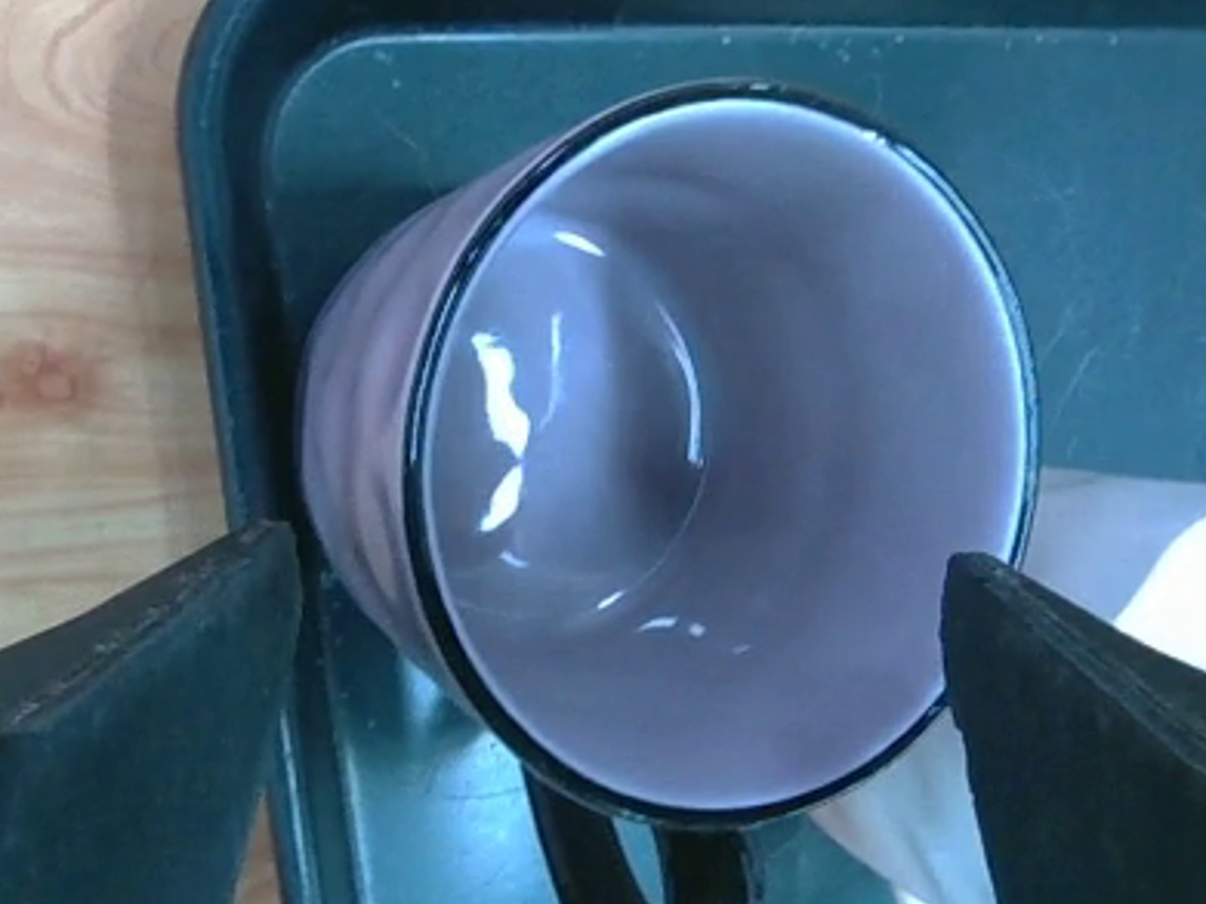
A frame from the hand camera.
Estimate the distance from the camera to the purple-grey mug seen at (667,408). Around 227 mm
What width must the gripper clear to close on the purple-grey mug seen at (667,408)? Around 88 mm
